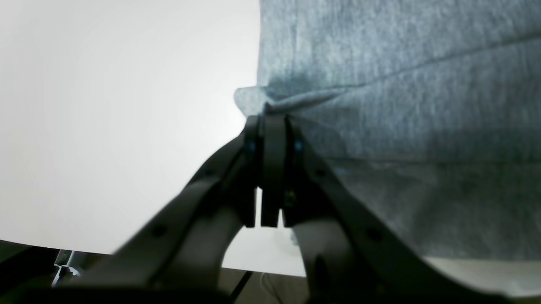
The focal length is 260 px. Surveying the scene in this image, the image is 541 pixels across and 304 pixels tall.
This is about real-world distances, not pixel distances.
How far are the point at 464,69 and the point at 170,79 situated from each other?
0.608ft

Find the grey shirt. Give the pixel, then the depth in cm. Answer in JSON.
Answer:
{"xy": [416, 129], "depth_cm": 13.1}

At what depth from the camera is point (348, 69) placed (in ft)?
0.448

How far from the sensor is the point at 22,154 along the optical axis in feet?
0.893

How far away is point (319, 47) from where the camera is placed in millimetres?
138

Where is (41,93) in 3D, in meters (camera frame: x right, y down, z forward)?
(-0.214, -0.055, 0.240)

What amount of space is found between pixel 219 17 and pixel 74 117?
0.552ft

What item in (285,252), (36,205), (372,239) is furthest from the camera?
(36,205)

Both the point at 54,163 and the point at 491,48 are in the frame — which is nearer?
the point at 491,48

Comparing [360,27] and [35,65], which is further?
[35,65]

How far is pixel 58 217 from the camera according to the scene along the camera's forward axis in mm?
283

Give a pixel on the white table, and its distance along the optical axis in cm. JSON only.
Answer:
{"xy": [105, 116], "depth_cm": 22.4}

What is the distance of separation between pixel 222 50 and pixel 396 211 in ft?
0.489

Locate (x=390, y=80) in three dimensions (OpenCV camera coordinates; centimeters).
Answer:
(6.2, -3.7, 13.2)

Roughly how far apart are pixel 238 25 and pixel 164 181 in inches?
5.55

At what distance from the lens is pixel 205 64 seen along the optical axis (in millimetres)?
184

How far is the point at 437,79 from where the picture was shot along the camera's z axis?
12.6cm

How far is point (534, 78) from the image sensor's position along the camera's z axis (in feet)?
0.378

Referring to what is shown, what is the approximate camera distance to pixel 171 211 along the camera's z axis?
0.227 ft
